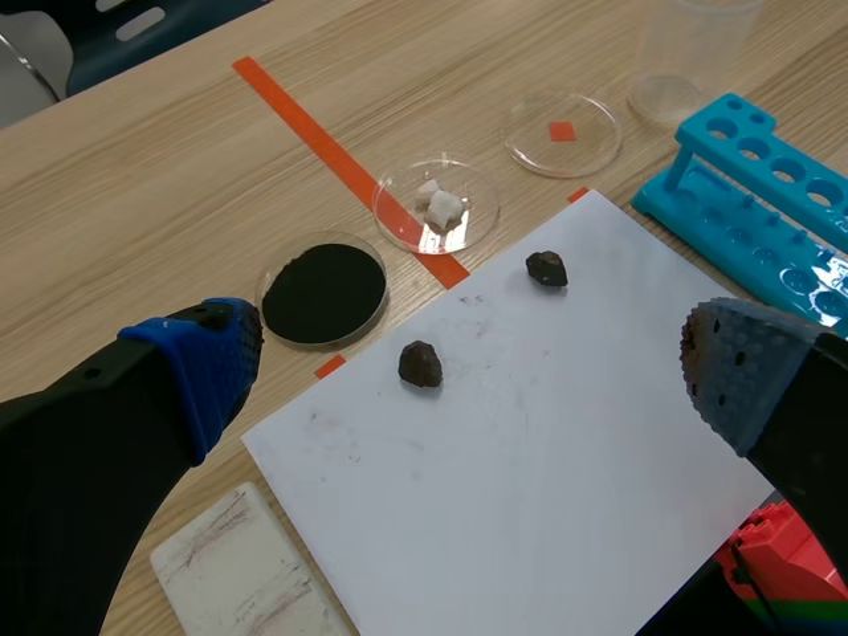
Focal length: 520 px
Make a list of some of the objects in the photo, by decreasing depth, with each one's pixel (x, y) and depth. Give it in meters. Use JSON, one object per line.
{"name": "dark blue chair", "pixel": [100, 56], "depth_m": 0.979}
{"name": "red plastic object", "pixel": [559, 131], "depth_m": 0.415}
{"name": "clear petri dish", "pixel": [551, 134], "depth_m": 0.414}
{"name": "clear petri dish", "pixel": [395, 210], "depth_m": 0.384}
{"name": "white chunk", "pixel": [424, 194], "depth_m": 0.377}
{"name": "white chunk", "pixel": [444, 208], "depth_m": 0.367}
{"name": "clear plastic cup", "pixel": [689, 52], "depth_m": 0.359}
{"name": "blue test tube rack", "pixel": [742, 196], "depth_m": 0.353}
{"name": "petri dish with black powder", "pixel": [322, 289], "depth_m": 0.351}
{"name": "dark brown rock", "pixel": [546, 268], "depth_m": 0.334}
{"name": "dark brown rock", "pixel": [419, 363], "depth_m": 0.306}
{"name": "white paper sheet", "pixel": [529, 452], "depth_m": 0.293}
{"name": "red plastic object", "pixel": [781, 554], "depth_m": 0.230}

